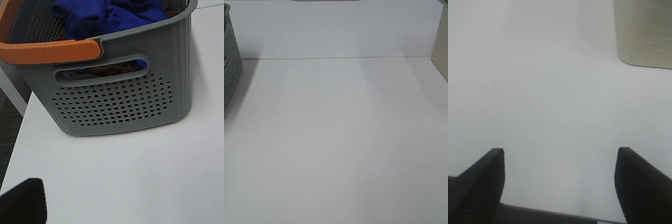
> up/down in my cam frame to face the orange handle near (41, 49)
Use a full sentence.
From the wrist cam's viewpoint, getting the tool on the orange handle near (41, 49) means going up.
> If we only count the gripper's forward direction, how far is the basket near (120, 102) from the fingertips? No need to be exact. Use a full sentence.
The axial distance from the jaws to the basket near (120, 102) is 29 cm.
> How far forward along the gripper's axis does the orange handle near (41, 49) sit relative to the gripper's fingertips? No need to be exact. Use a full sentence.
Counting only the direction the gripper points, the orange handle near (41, 49) is ahead of the jaw tips by 23 cm.
